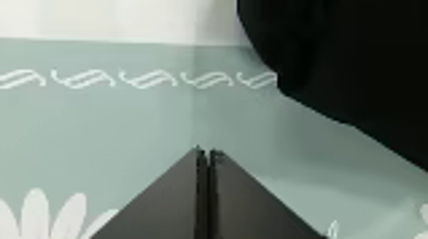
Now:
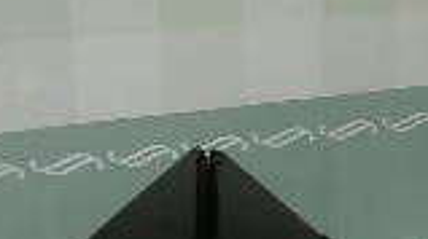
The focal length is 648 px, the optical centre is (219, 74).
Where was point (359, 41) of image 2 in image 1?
out of view
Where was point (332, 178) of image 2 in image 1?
[188, 127]
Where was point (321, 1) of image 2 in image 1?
out of view
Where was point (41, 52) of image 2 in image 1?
out of view
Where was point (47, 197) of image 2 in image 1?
out of view
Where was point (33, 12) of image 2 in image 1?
out of view
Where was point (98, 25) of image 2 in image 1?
out of view
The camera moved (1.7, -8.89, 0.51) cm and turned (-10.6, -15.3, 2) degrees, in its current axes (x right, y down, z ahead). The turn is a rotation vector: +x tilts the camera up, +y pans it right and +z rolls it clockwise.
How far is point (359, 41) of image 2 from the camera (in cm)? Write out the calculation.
In image 1: out of view, so can't triangulate
Depth by eye ≈ 31.6 cm
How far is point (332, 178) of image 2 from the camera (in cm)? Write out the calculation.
In image 1: (188, 127)
Lens distortion: small
Corrected for the turn = (188, 127) rotated by (10.6, 15.3, -2) degrees = (364, 4)
Disparity in y = 4 − 178 = -174 px
Pixels from centre = 4 − 74 = -70 px
Depth = (focal length × move down − pixels from centre × move ahead) ÷ disparity = (648 × (-8.89) − (-70) × 0.51) ÷ (-174) = (-5760.72 − (-35.7)) ÷ (-174) = -5725.02 ÷ (-174) = 32.9 cm
